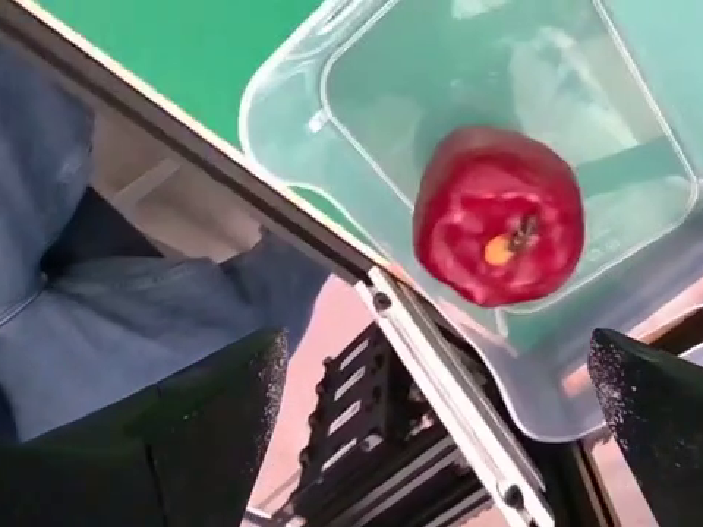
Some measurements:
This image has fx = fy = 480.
How far into the scene is the spot at pixel x=236, y=88, counting from the camera?
Approx. 22 centimetres.
how far between the spot at pixel x=236, y=88 and the spot at pixel x=481, y=34
Approx. 11 centimetres.
Give me the depth of the spot at pixel x=503, y=387.
Approx. 21 centimetres.
Depth of the spot at pixel x=605, y=59 from the viewer?
Approx. 20 centimetres.
Could you estimate how far the spot at pixel x=243, y=384 is from the camera?
Approx. 9 centimetres.
Depth of the spot at pixel x=3, y=281 from the viewer?
Approx. 51 centimetres.
